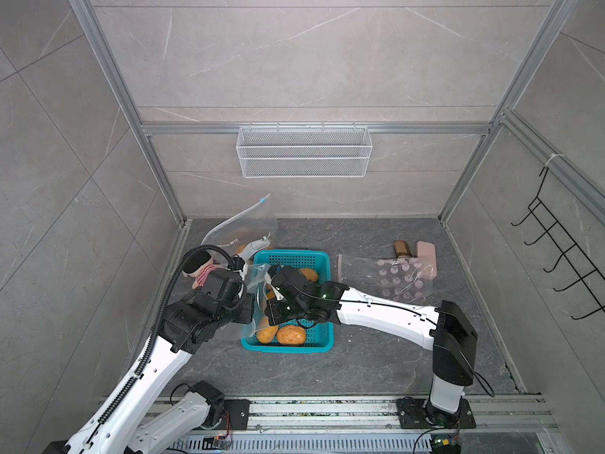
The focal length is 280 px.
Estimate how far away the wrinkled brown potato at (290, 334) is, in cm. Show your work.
Endpoints: (275, 334), (306, 334)
Physical size ~ 9.3 cm
Size in pixels = 306 - 275 = 31 px
Depth = focal length * physical size / size in pixels = 280 * 9.3 / 31 = 84.0 cm
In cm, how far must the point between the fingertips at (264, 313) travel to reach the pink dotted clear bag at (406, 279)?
50.2
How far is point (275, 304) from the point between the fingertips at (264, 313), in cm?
10.3
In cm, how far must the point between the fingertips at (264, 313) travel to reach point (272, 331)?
11.0
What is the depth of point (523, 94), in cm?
84.8
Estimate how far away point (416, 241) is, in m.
1.141
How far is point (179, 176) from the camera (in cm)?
110.7
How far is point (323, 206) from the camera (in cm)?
120.1
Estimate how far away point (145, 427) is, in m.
0.511
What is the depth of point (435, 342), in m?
0.439
